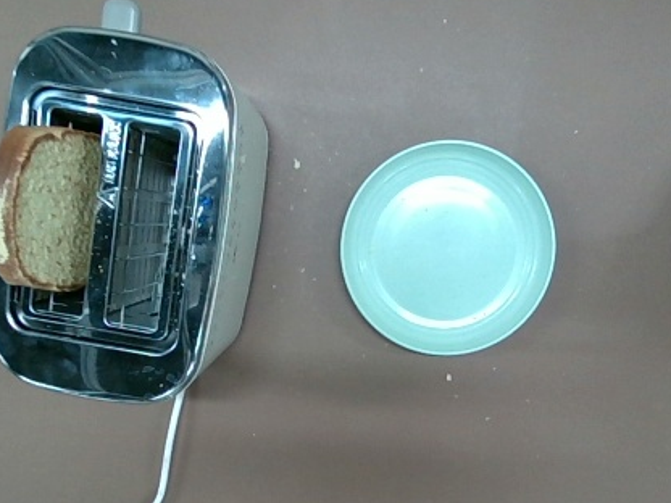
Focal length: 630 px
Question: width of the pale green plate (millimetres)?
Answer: It measures about 199 mm.

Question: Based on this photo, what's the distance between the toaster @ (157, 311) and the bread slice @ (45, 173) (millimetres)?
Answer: 113 mm or so.

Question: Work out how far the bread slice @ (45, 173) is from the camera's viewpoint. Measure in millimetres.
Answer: Depth: 387 mm.

